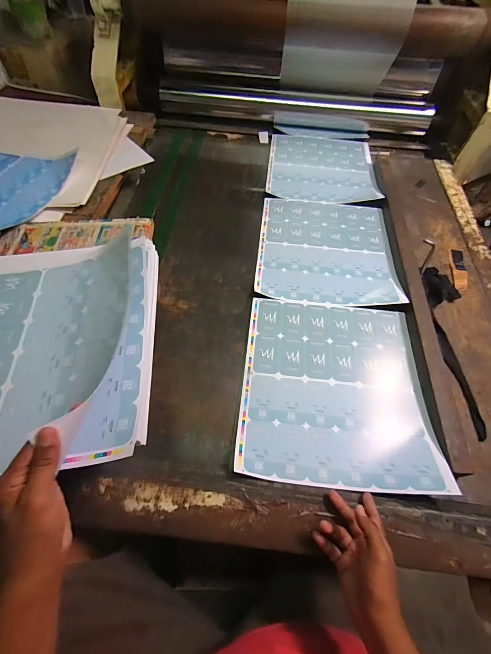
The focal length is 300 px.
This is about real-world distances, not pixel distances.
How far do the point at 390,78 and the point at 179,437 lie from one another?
138.6cm

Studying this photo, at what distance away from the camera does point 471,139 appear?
1.032 meters

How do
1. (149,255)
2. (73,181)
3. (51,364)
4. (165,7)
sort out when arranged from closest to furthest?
(51,364) → (149,255) → (73,181) → (165,7)

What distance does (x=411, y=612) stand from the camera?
1097mm

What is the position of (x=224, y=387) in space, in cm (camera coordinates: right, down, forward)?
(-4.2, 12.1, 60.7)

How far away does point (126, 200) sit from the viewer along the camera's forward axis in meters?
0.910

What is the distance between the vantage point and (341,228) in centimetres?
87.6

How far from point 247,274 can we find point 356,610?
637 mm

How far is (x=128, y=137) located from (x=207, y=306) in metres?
0.648

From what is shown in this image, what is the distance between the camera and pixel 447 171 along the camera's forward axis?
1057 millimetres

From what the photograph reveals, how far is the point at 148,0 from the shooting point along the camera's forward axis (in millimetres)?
995

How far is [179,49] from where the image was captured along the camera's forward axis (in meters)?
1.096

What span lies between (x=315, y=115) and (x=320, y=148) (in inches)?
8.71

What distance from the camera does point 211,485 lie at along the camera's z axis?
1.636 feet

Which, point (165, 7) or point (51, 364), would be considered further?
point (165, 7)

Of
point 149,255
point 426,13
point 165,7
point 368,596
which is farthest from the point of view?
point 165,7

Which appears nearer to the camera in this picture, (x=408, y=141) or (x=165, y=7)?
(x=165, y=7)

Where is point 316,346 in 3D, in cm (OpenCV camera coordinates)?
(15.7, 4.2, 66.3)

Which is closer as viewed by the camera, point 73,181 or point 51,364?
point 51,364

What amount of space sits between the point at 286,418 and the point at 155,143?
1027mm

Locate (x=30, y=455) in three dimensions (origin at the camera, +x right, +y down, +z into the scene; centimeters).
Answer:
(-20.9, 12.5, 29.3)

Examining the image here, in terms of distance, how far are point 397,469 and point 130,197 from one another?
3.189 ft

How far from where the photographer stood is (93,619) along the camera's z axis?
0.385 m
